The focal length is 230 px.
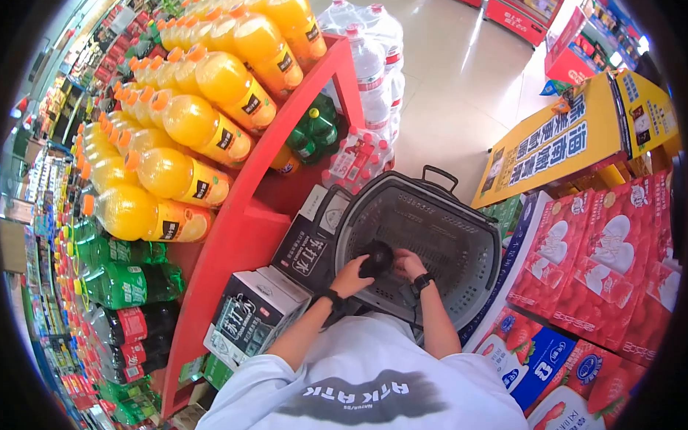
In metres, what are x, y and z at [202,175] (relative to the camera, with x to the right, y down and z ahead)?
(-0.258, -0.070, 0.349)

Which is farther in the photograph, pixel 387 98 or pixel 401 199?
pixel 387 98

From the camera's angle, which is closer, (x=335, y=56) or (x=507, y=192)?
(x=335, y=56)

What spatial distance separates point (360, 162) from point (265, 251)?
420mm

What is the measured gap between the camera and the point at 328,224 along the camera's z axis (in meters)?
0.755

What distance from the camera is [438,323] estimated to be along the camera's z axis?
435 millimetres

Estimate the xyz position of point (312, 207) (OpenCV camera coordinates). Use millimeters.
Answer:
(-110, -25, 772)

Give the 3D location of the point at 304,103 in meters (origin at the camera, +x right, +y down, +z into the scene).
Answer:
(-0.090, -0.252, 0.460)

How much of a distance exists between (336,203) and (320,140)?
0.229 meters

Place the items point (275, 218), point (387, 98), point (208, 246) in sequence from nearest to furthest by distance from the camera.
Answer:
point (208, 246) < point (275, 218) < point (387, 98)

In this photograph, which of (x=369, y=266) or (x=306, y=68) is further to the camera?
(x=369, y=266)

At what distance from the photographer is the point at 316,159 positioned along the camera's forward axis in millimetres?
884

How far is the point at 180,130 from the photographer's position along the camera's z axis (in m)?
0.287

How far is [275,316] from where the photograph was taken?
0.532 metres

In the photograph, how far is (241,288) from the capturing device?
55.5 cm

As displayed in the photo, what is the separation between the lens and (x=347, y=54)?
0.480m

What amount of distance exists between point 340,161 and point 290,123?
0.966 feet

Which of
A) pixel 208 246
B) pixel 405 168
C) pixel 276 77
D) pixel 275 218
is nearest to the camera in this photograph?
pixel 276 77

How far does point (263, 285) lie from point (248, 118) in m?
0.457

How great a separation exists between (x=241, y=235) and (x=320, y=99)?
1.720 feet

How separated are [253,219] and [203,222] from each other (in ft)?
0.506

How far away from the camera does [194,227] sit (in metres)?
0.383

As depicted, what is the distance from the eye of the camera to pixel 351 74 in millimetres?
563
